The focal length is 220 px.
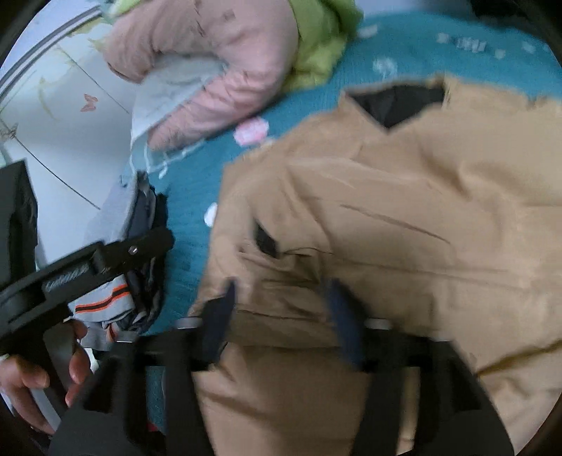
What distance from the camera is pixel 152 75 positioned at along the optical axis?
0.364 m

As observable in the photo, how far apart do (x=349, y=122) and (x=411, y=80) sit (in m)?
0.114

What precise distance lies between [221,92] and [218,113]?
47mm

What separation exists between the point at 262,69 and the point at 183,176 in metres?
0.281

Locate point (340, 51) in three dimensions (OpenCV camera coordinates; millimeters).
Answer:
(130, -390, 344)

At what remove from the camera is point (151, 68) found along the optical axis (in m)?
0.360

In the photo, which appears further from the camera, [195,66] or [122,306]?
[195,66]

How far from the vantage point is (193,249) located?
11.38 inches

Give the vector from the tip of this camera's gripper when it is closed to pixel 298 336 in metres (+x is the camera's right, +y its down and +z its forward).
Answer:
(0.010, 0.035, 0.001)

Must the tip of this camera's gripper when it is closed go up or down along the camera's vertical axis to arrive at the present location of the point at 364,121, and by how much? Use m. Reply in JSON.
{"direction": "up", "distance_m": 0.154}

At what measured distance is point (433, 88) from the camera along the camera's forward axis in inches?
6.61

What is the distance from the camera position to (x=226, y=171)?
0.268 m

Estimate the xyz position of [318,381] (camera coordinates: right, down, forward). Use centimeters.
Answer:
(2.4, 9.7, 11.1)

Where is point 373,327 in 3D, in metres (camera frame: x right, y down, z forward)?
(0.037, 0.039, 0.074)

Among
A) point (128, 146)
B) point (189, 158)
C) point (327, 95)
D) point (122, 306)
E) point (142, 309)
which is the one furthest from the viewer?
point (128, 146)

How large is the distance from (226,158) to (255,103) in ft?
0.369

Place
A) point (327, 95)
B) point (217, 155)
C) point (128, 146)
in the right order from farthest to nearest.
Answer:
point (128, 146) → point (217, 155) → point (327, 95)

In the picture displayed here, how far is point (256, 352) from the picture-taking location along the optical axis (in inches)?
5.59

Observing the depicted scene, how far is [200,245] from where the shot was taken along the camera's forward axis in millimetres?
284

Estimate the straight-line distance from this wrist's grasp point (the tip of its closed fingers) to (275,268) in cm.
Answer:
2.1

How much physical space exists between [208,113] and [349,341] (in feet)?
1.445

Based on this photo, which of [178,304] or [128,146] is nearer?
[178,304]

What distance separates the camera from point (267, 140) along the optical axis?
323 mm

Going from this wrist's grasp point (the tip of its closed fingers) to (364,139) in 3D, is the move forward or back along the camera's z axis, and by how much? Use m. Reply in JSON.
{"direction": "forward", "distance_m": 0.063}

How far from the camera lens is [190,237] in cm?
30.7

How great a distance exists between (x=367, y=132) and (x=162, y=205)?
1.273 feet
